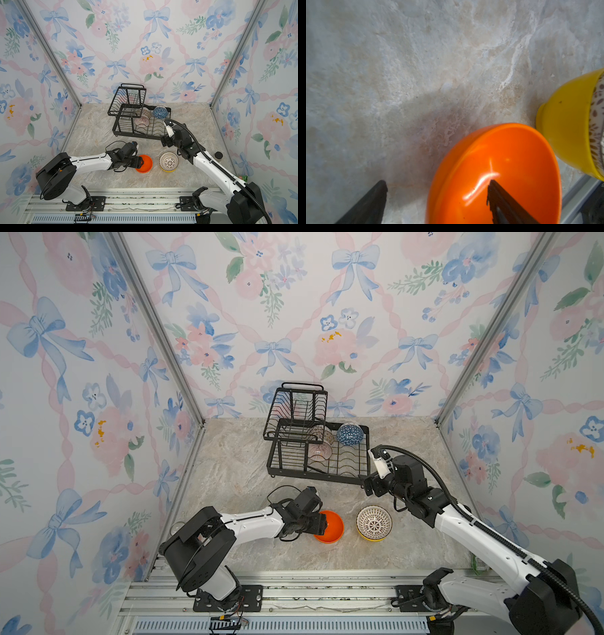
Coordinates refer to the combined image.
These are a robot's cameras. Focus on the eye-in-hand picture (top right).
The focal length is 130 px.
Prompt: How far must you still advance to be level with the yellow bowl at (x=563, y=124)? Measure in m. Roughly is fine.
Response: 0.05 m

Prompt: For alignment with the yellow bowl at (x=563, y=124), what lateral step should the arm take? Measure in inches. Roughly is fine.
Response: right 5 in

